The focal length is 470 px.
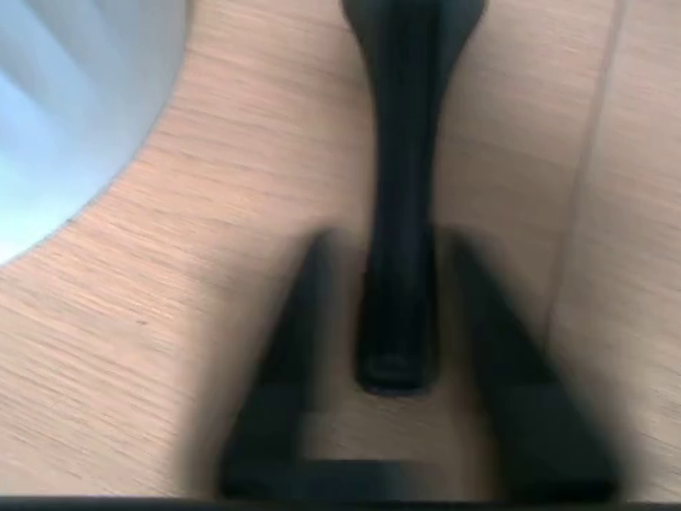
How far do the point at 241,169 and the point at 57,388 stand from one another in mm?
86

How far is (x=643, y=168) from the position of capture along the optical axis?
152 millimetres

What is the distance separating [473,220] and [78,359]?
0.127m

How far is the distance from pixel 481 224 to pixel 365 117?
5.3 centimetres

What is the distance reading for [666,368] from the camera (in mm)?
129

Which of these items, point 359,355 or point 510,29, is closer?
point 359,355

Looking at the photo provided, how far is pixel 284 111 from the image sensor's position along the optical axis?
0.159m

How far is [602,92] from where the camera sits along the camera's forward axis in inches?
6.36

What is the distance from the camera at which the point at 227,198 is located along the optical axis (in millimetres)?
152

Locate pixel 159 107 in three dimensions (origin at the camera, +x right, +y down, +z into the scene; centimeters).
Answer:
(-6.0, -4.9, 15.6)

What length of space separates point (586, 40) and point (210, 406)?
18.0 cm

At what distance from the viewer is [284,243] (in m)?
0.146

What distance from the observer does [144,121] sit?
15.2 cm

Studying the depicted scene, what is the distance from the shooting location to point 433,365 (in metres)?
0.119

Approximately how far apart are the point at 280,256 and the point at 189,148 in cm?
4.9

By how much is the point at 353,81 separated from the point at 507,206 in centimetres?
6.8

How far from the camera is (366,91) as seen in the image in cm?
16.0

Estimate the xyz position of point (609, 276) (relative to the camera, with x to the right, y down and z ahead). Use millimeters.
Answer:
(82, 6, 139)

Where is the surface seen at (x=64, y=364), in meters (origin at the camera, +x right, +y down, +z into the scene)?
(-0.082, 0.032, 0.140)
